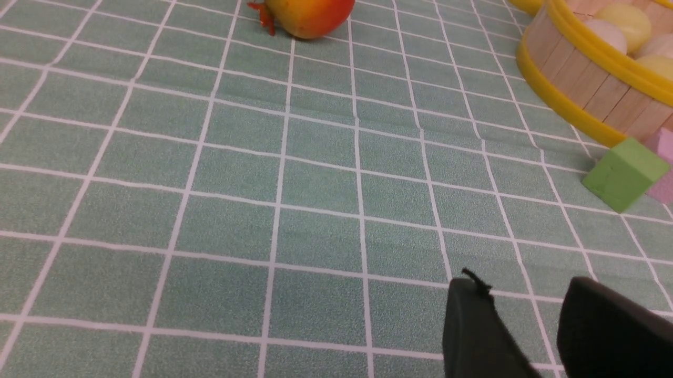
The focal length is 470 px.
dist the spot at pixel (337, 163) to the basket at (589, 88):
23 cm
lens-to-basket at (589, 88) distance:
38 cm
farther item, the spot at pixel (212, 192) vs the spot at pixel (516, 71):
the spot at pixel (516, 71)
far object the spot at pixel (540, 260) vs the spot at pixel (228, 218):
the spot at pixel (540, 260)
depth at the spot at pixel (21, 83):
27 cm
